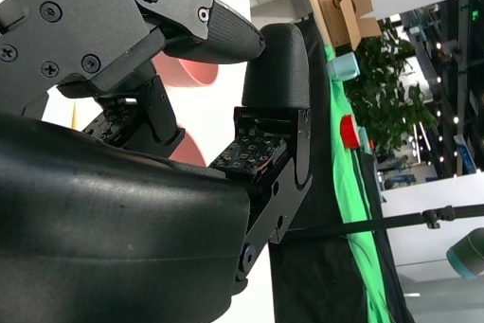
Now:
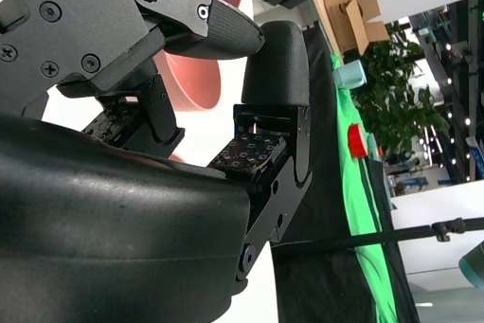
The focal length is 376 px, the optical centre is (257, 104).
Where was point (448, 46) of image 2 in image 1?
[438, 45]
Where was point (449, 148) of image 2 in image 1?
[437, 145]
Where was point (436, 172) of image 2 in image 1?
[424, 170]
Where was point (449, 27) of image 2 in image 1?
[439, 26]
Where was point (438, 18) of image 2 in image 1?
[428, 17]
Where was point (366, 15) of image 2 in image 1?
[359, 11]
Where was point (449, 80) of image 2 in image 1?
[438, 79]
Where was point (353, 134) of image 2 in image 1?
[346, 125]
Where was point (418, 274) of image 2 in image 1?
[406, 266]
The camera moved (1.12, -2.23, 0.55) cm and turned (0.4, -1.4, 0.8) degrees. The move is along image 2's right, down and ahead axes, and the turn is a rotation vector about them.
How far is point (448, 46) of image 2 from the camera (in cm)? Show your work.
In image 1: (438, 45)
Lens distortion: small
With the camera's turn undone = (438, 45) rotated by (-0.4, 1.4, -0.8) degrees = (448, 44)
Shift in y = 44 − 46 = -2 px, too small to triangulate
Depth ≈ 427.7 cm
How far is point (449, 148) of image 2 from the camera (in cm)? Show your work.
In image 1: (437, 145)
Lens distortion: small
With the camera's turn undone = (437, 145) rotated by (-0.4, 1.4, -0.8) degrees = (449, 146)
Shift in y = 146 − 148 = -2 px, too small to triangulate
Depth ≈ 421.6 cm
